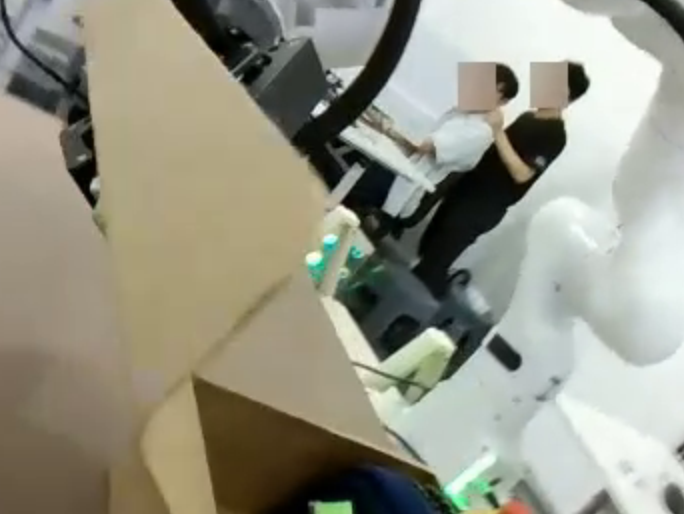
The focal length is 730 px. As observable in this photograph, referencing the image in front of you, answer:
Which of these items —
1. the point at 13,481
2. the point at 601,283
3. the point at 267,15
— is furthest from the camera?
the point at 601,283

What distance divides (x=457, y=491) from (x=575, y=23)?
3.029 metres

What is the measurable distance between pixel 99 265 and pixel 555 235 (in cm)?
55.0

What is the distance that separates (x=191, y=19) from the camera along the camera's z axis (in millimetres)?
341

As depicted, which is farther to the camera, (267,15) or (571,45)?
(571,45)

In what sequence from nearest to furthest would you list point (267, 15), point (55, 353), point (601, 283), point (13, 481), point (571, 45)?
point (13, 481) → point (267, 15) → point (55, 353) → point (601, 283) → point (571, 45)

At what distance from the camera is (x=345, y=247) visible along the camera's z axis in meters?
1.391

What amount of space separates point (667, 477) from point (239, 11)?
133.5 cm

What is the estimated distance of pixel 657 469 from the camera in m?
1.324

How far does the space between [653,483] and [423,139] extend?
1913 mm

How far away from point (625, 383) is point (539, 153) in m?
0.989

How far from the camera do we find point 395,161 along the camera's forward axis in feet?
8.555

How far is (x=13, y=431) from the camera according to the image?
343 millimetres

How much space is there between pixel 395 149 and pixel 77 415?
7.816ft

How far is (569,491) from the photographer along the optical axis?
1.492 metres

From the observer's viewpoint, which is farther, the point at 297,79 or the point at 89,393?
the point at 89,393

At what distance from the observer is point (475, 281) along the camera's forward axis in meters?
3.503

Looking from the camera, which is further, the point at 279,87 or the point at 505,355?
the point at 505,355

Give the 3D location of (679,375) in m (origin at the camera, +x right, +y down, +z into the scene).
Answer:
(1.236, 0.394, 2.436)

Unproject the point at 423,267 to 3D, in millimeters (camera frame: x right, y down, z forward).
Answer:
(355, 40, 3167)

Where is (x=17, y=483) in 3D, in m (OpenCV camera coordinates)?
(-0.158, 0.108, 0.317)

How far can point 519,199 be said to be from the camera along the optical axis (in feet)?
9.924

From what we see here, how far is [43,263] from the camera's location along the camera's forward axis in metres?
0.487
